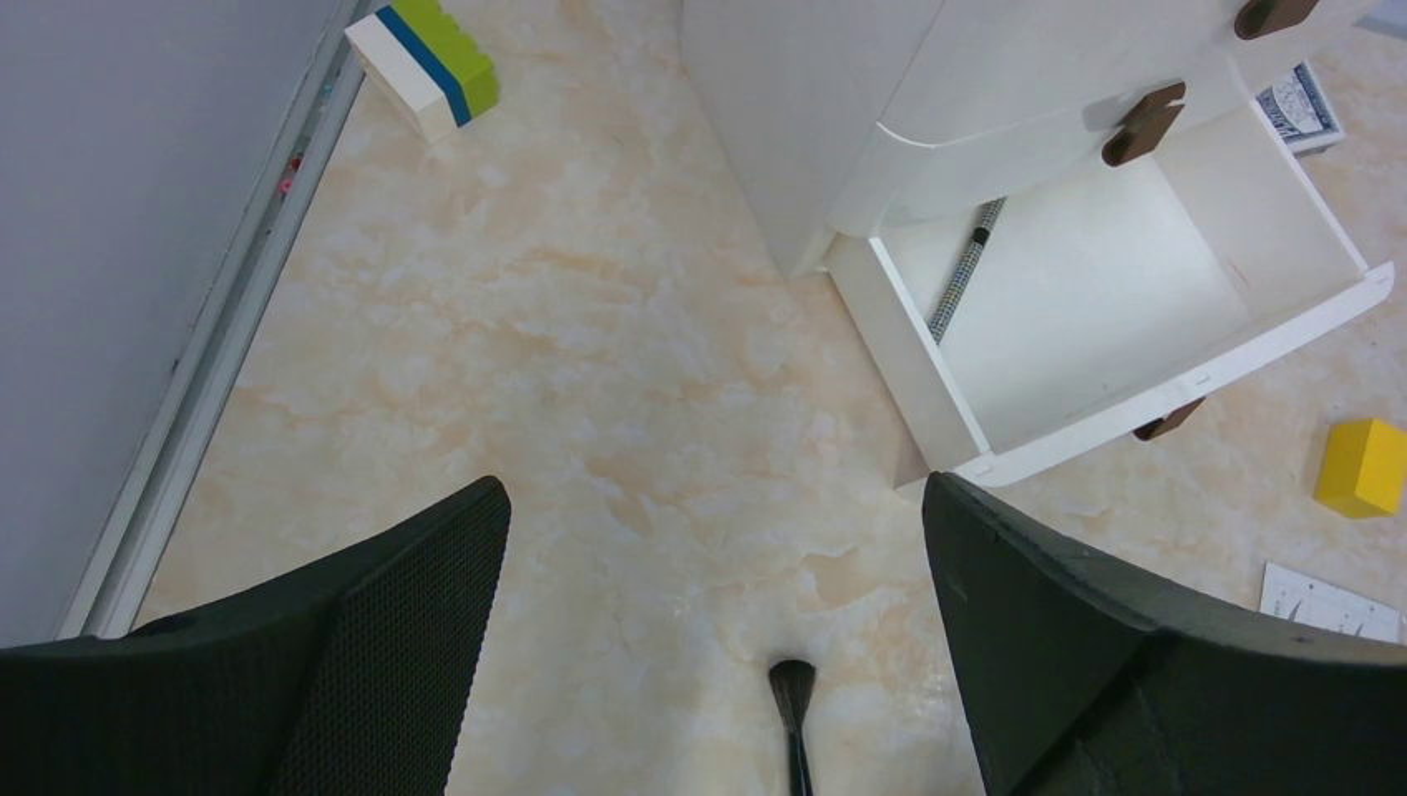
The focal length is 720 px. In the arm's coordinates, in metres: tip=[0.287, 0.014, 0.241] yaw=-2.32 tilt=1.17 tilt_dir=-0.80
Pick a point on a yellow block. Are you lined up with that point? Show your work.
Yellow block: at (1364, 456)
Spot straight below the gripper: (663, 565)
Gap right in the picture: about 0.387 m
Gap up in the picture: about 0.060 m
Picture right, in the arm's axes = (cos(yaw), sin(yaw)) = (cos(-2.32), sin(-2.32)) = (-0.681, -0.732)
Picture up, in the arm's axes = (-sin(yaw), cos(yaw)) = (0.732, -0.681)
Move = gap right * picture right + gap up * picture up = 0.387 * (-0.681, -0.732) + 0.060 * (0.732, -0.681) = (-0.220, -0.324) m
Goal = tip + move = (0.287, 0.014) + (-0.220, -0.324) = (0.067, -0.310) m
Distance to move = sqrt((-0.220)^2 + (-0.324)^2) = 0.392 m
Lined up (within 0.02 m)? 0.392 >= 0.02, so no
